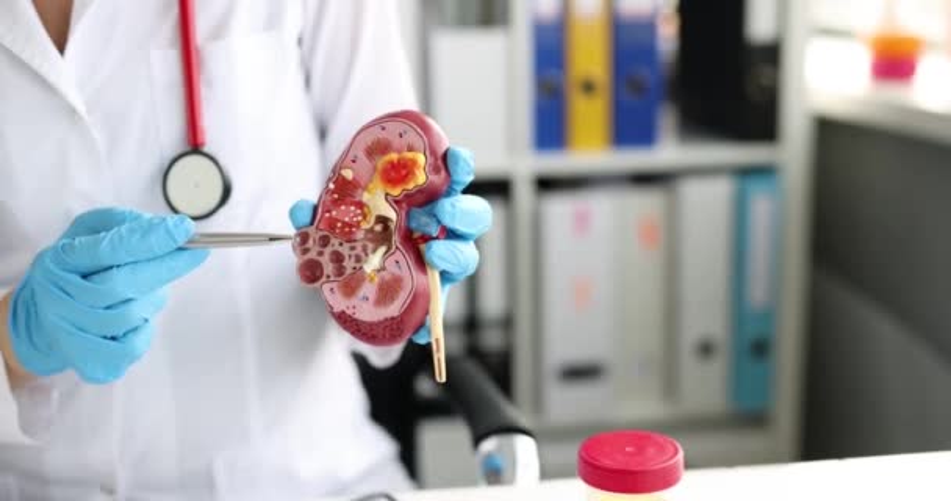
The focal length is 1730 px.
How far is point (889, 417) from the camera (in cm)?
202.3
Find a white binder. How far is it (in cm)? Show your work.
Pixel: (703, 290)
Edges: (703, 412), (706, 177)
Apparent span = √((706 - 703)² + (412 - 177)²) = 235 px
Real span ≈ 28.4 cm
Distance from the camera = focal length × real span / apparent span = 1730 × 28.4 / 235 = 209.1 cm
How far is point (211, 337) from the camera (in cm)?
136.0
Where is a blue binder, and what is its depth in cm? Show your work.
Pixel: (754, 290)
Edges: (751, 412), (760, 171)
Apparent span = √((760 - 751)² + (412 - 171)²) = 241 px
Real span ≈ 29.2 cm
Distance from the camera = focal length × real span / apparent span = 1730 × 29.2 / 241 = 209.6 cm
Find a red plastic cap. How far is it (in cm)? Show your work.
Pixel: (631, 462)
Edges: (577, 461), (682, 462)
Apparent span = √((682 - 577)² + (462 - 461)²) = 105 px
Real span ≈ 6.6 cm
Distance from the camera = focal length × real span / apparent span = 1730 × 6.6 / 105 = 108.7 cm
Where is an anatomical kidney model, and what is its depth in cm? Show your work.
Pixel: (379, 230)
Edges: (366, 340), (391, 115)
Apparent span = √((391 - 366)² + (340 - 115)²) = 226 px
Real span ≈ 15.7 cm
Distance from the camera = focal length × real span / apparent span = 1730 × 15.7 / 226 = 120.2 cm
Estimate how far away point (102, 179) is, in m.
1.322
